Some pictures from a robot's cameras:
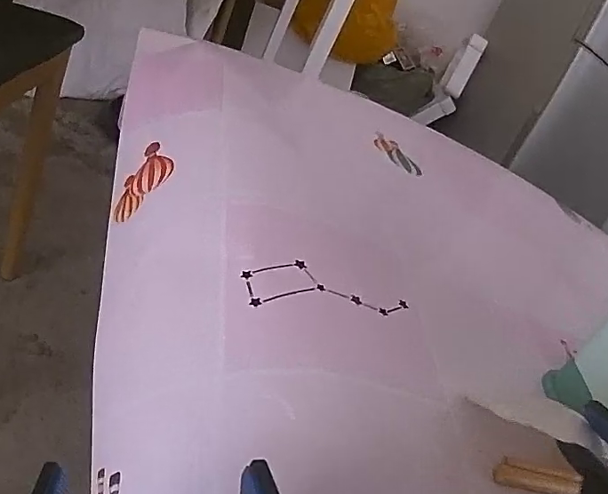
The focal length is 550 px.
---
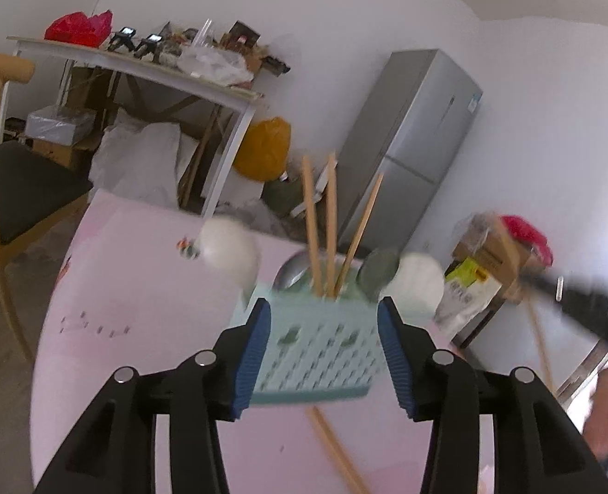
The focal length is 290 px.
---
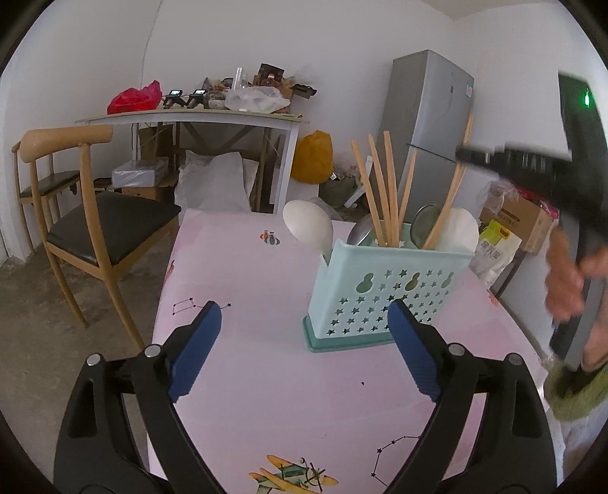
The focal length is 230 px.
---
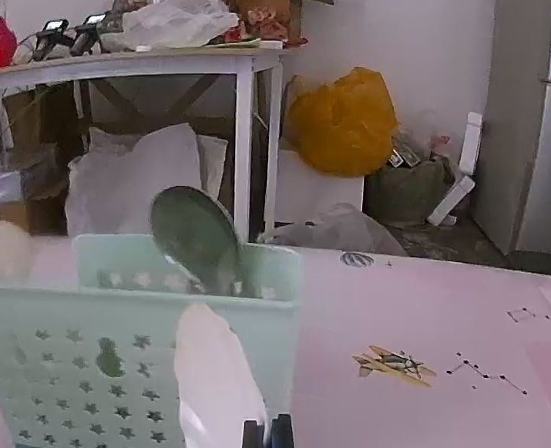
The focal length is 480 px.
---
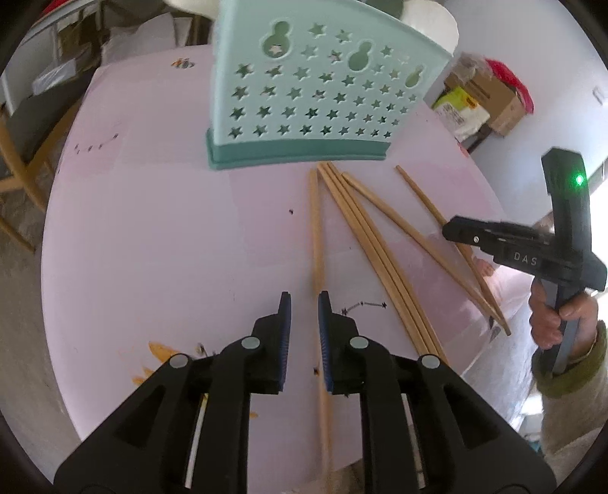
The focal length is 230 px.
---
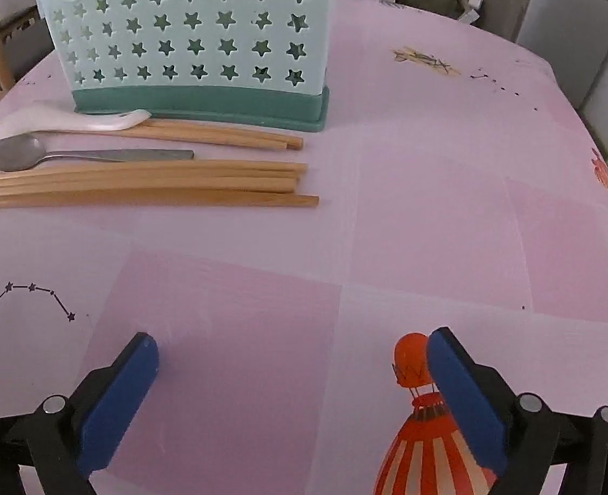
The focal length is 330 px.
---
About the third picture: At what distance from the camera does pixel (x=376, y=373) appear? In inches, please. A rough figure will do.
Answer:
about 9 in
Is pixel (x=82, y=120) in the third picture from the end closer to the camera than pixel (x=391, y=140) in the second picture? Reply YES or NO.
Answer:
NO
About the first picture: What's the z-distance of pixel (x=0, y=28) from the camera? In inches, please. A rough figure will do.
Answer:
about 18 in
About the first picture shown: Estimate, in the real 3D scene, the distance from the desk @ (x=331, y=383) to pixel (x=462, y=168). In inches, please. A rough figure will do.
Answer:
about 14 in
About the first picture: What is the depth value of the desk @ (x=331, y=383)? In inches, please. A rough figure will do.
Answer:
about 7 in
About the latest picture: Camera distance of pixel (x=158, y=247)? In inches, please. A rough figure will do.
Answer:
about 5 in
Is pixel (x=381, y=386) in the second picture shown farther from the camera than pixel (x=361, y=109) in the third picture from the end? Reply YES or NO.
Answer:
NO
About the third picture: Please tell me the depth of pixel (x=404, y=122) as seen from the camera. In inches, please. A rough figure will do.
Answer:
about 64 in
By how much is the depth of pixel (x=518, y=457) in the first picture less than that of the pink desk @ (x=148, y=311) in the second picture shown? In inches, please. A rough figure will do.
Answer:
3 in
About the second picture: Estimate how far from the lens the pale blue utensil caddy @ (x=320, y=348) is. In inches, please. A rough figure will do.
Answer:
about 9 in
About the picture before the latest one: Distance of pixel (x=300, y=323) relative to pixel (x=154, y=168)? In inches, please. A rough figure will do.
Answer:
about 6 in
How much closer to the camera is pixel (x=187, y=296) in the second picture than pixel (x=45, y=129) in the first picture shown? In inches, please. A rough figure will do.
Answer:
12 in
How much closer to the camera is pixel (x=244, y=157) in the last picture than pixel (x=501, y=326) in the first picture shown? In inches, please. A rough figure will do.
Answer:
5 in
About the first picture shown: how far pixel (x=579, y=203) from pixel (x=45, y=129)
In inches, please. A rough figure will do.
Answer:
about 77 in
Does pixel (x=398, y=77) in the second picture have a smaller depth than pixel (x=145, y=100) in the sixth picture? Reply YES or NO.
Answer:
NO
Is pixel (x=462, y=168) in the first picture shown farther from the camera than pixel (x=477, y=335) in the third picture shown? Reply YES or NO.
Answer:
YES
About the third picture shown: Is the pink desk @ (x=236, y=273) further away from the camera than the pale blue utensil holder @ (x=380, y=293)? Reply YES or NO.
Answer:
YES
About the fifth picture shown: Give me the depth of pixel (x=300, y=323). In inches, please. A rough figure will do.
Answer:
about 5 in
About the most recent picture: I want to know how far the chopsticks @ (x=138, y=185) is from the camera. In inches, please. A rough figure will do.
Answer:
about 6 in
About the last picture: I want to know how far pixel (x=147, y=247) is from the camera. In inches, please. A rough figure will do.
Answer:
about 5 in
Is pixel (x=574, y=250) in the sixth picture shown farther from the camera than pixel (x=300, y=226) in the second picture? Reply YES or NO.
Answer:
NO
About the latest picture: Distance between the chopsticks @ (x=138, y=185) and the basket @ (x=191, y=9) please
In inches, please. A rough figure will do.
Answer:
about 4 in
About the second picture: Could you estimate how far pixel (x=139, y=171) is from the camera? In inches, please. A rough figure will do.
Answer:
about 48 in
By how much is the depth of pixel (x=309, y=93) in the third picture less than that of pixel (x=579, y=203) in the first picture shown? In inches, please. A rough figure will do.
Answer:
11 in
